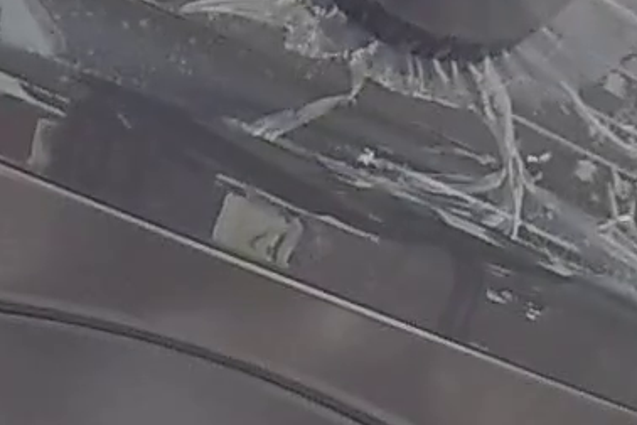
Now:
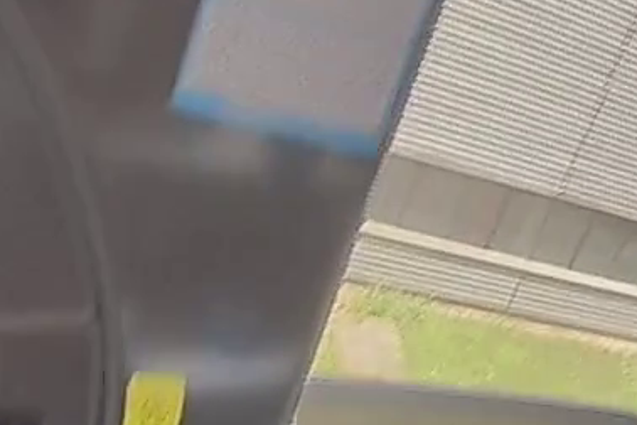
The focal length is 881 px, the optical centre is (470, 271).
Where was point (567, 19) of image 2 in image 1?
out of view
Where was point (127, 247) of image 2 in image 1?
out of view
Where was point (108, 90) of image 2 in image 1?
out of view
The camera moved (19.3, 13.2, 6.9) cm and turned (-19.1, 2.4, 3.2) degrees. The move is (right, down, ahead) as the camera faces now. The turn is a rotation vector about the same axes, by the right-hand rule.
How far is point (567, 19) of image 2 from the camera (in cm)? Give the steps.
In image 1: out of view, so can't triangulate
Estimated depth ≈ 84.6 cm
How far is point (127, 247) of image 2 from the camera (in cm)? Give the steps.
In image 1: out of view, so can't triangulate
Estimated depth ≈ 26.9 cm
